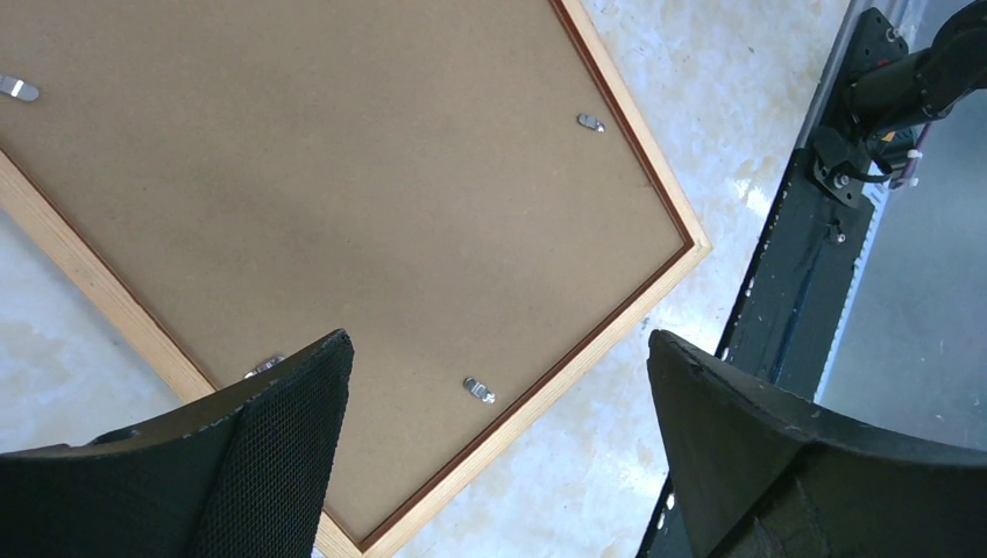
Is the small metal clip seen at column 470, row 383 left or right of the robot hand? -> left
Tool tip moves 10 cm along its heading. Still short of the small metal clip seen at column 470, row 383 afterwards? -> No
